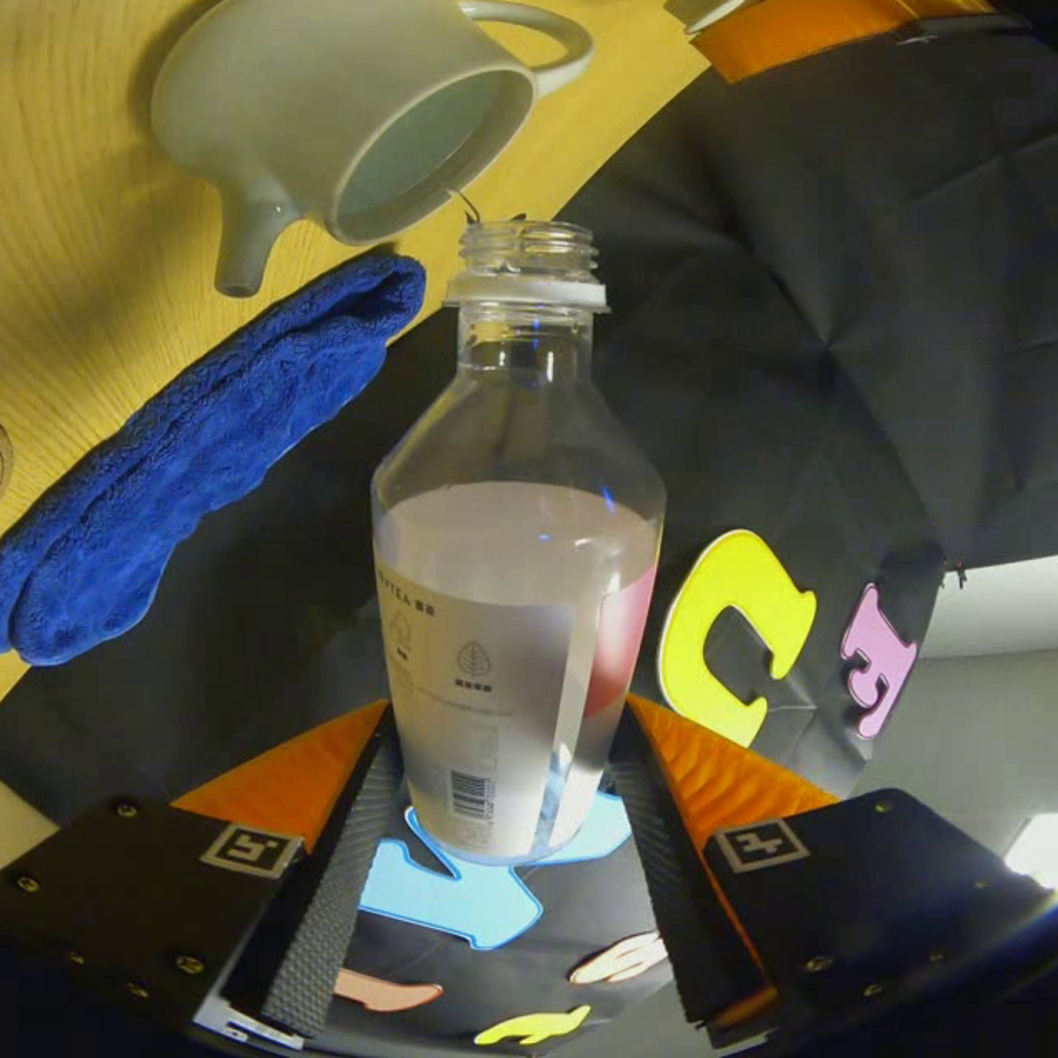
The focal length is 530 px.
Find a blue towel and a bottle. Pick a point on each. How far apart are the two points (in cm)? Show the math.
Blue towel: at (65, 580), depth ~ 21.7 cm
Bottle: at (517, 485), depth ~ 8.3 cm
Offset across the image ~ 25.4 cm
Depth offset = 21.7 - 8.3 = 13.4 cm
Straight-line distance = sqrt(offset across the image**2 + depth offset**2) = sqrt(25.4**2 + 13.4**2) = 28.7 cm
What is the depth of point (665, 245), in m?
0.57
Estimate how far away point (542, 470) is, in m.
0.08
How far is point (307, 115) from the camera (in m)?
0.07
